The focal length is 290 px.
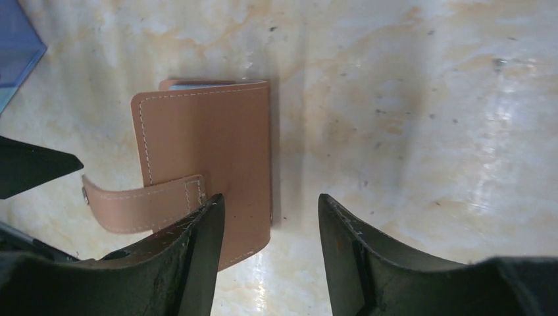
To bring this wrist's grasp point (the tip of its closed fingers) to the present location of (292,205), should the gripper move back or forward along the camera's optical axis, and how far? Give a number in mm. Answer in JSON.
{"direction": "forward", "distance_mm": 41}

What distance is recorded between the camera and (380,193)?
16.1cm

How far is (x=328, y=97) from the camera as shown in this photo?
15.6 centimetres

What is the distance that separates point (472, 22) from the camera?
0.390 ft

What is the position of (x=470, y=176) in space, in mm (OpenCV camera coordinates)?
(94, 8, 139)

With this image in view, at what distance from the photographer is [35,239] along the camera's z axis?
401mm

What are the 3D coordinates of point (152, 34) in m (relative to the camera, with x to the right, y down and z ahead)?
(-0.086, -0.086, 0.193)

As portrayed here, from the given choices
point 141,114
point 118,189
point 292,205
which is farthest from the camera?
point 118,189

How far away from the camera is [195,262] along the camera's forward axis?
0.092m

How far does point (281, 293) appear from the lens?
22.2 centimetres

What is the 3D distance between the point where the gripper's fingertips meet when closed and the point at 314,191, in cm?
4.0

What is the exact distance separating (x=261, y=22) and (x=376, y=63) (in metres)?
0.067

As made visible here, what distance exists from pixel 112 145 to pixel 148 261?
22.5 centimetres

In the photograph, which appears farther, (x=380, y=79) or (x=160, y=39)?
(x=160, y=39)

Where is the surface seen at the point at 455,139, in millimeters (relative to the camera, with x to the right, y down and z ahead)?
(85, -10, 136)

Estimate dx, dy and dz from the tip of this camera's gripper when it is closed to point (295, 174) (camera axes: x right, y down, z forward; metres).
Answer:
(0.014, -0.011, 0.032)

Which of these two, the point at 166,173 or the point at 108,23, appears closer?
the point at 166,173

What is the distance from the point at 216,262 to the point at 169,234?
0.132 ft

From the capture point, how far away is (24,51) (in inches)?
9.22

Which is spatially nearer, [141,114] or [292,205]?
[141,114]

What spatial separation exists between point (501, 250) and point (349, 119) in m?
0.102

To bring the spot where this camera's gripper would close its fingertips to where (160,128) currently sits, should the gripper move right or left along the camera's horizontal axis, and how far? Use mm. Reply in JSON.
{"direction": "left", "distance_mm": 48}

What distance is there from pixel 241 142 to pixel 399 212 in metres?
0.097

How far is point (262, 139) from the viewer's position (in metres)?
0.165

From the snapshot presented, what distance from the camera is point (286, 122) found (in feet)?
0.563

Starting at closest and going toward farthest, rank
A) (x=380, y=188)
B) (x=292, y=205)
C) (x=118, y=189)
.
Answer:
(x=380, y=188) → (x=292, y=205) → (x=118, y=189)

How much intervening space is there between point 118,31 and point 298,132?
153 mm
